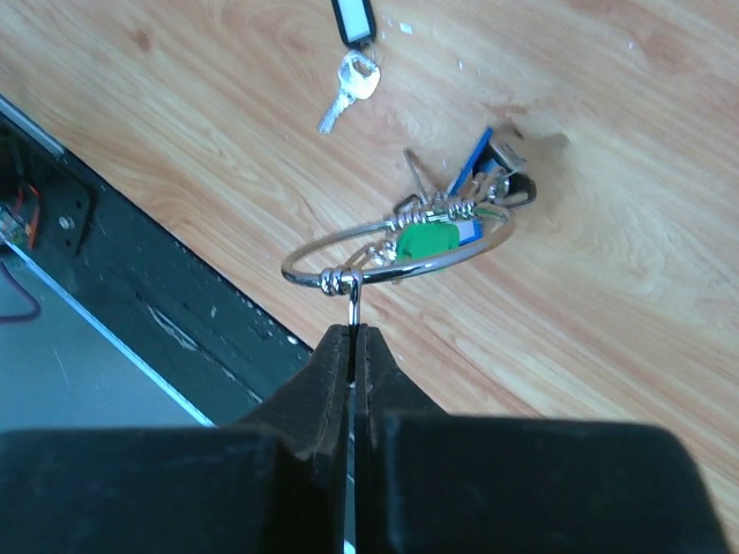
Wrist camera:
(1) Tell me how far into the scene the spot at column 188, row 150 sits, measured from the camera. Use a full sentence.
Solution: The distance between the lens and the spot at column 188, row 150 is 356 mm.
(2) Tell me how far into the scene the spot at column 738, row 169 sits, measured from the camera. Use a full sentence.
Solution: The distance between the lens and the spot at column 738, row 169 is 238 mm.
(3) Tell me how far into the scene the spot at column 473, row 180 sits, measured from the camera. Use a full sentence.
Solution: The distance between the lens and the spot at column 473, row 180 is 269 mm.
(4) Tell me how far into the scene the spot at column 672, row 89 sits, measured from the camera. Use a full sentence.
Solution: The distance between the lens and the spot at column 672, row 89 is 240 mm.
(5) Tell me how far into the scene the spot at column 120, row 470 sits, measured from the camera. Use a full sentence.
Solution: The distance between the lens and the spot at column 120, row 470 is 32 mm.
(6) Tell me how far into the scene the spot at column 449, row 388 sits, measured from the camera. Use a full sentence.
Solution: The distance between the lens and the spot at column 449, row 388 is 325 mm.
